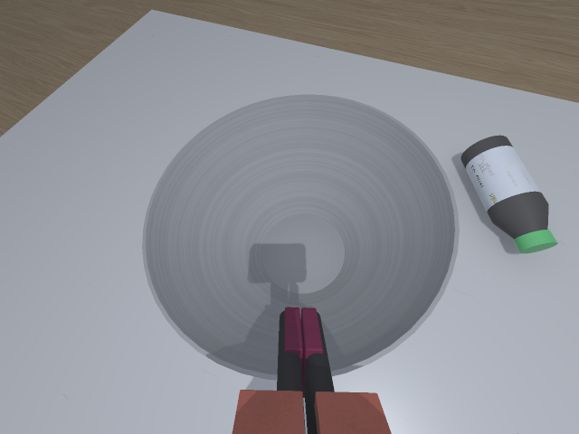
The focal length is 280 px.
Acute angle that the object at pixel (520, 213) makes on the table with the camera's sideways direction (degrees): 84°
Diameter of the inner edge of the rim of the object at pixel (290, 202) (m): 0.238 m
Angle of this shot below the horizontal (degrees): 62°
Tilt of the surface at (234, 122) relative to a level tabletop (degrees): 73°
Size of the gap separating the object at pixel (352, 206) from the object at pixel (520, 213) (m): 0.109 m
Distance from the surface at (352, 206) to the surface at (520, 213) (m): 0.160 m
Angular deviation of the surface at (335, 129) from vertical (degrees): 26°
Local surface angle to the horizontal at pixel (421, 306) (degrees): 73°
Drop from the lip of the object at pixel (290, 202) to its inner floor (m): 0.115 m
